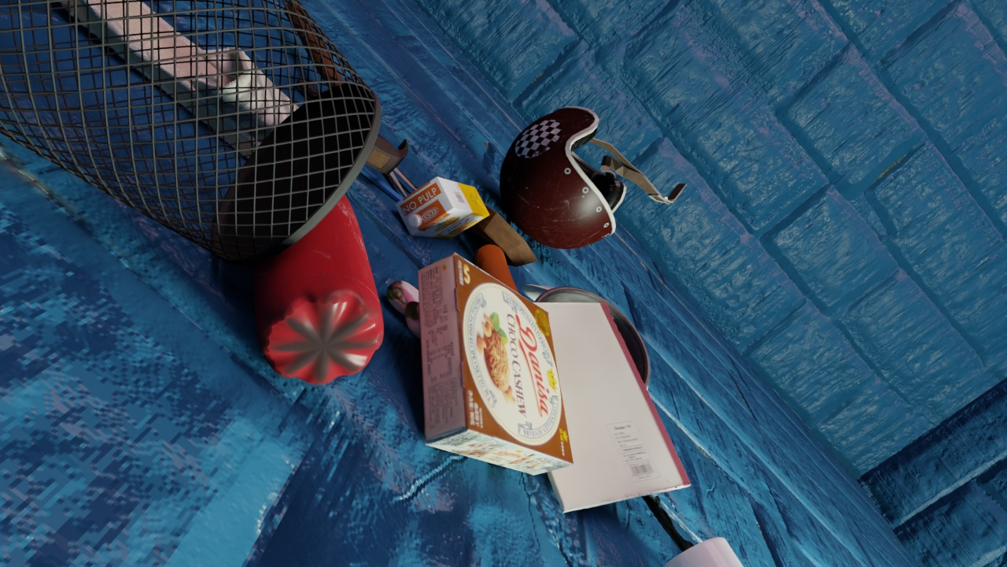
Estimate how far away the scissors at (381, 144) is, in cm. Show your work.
Opposite edges: (308, 84), (405, 195)
True size across the line of sight ≈ 18.1 cm
Size in pixels = sqrt((405 - 308)^2 + (195 - 84)^2) = 147 px
Focal length ≈ 720 px
Distance from the camera = focal length * true size / size in pixels = 720 * 18.1 / 147 = 88.7 cm
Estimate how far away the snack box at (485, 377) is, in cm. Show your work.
Opposite edges: (482, 269), (492, 464)
True size across the line of sight ≈ 15.7 cm
Size in pixels = sqrt((492 - 482)^2 + (464 - 269)^2) = 195 px
Distance from the camera = focal length * true size / size in pixels = 720 * 15.7 / 195 = 58.0 cm
